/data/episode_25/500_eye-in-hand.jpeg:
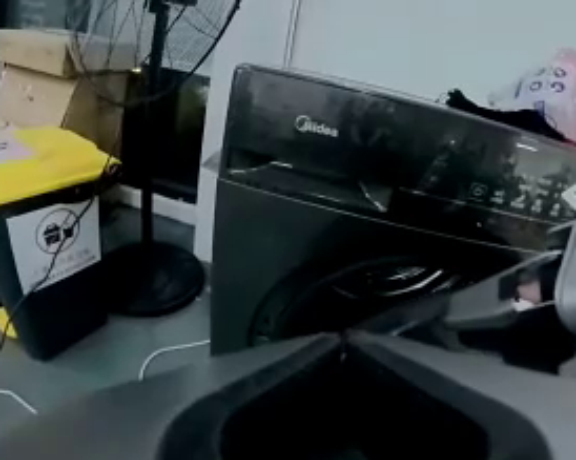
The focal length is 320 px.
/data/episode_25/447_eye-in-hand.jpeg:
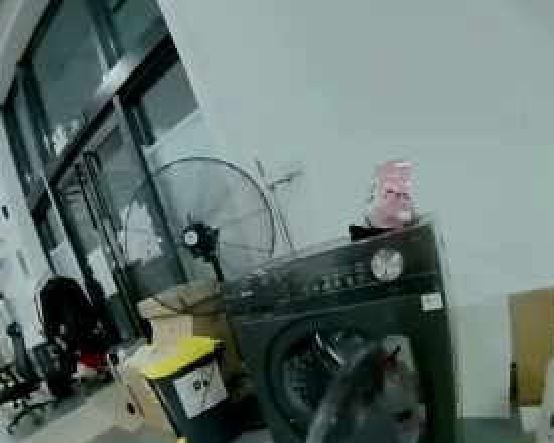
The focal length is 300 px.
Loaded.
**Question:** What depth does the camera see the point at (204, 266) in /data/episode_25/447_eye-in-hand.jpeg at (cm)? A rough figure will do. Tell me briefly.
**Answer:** 227 centimetres from the camera.

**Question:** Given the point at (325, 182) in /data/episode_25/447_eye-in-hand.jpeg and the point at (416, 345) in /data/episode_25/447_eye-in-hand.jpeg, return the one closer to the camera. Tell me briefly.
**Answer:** It looks like the point at (416, 345) in /data/episode_25/447_eye-in-hand.jpeg is nearer.

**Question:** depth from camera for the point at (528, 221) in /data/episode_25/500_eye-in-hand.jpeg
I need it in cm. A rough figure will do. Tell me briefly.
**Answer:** 31 centimetres, roughly.

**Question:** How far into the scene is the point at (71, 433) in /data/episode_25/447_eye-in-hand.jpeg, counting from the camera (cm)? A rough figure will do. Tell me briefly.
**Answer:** Close to 169 centimetres.

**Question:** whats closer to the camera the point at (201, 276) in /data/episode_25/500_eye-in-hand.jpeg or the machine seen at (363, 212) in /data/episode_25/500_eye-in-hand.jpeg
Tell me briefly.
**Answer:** The machine seen at (363, 212) in /data/episode_25/500_eye-in-hand.jpeg is closest.

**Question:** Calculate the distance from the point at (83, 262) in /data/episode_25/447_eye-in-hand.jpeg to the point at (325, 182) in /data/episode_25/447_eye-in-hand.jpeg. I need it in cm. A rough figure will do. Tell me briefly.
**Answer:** 308 centimetres or so.

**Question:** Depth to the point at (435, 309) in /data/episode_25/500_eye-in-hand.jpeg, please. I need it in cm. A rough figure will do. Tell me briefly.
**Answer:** 22 centimetres from the camera.

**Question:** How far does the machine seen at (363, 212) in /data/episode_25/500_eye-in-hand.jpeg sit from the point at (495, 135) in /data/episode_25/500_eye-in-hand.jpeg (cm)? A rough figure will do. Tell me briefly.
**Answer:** Estimated: 17 centimetres.

